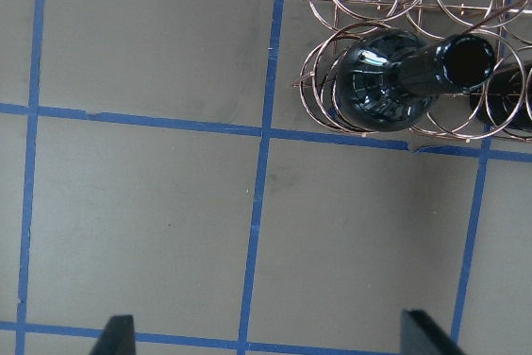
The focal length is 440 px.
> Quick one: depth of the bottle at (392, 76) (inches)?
About 10.7 in
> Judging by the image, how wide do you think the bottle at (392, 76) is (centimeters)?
About 5.9 cm
